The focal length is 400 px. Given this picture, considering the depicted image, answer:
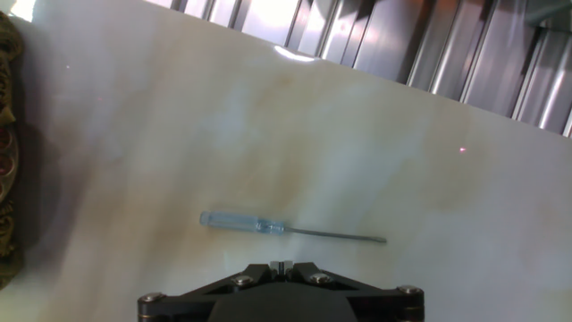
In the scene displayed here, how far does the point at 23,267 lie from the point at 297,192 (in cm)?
19.3

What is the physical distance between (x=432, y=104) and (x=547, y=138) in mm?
84

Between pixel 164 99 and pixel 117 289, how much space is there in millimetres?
133

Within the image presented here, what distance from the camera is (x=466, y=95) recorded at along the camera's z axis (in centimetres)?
28.1

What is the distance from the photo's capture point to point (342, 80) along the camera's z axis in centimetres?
27.6

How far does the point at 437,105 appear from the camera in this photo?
0.278 metres

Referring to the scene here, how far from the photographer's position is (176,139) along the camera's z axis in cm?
27.4

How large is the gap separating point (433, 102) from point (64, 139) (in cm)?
25.1

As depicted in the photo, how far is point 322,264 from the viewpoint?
280mm

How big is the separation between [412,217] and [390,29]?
13.0 centimetres

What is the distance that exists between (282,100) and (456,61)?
0.403 feet

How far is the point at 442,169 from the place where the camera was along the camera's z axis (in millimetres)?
280

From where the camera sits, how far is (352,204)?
10.99 inches

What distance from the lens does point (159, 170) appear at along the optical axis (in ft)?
0.902

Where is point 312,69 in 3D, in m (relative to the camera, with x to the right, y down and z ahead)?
(0.016, -0.060, 0.275)

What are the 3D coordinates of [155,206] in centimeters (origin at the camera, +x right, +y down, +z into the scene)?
(-9.1, 3.3, 27.6)

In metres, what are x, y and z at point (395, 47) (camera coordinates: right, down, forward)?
(0.074, -0.075, 0.278)

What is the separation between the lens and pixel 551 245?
0.931 ft
